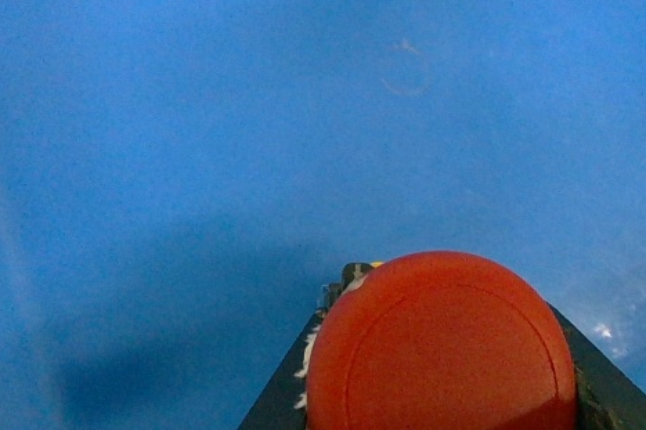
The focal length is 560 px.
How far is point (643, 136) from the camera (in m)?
0.193
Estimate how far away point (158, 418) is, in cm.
12.6
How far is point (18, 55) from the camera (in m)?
0.136
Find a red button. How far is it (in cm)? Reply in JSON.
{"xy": [443, 390], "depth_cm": 7.1}
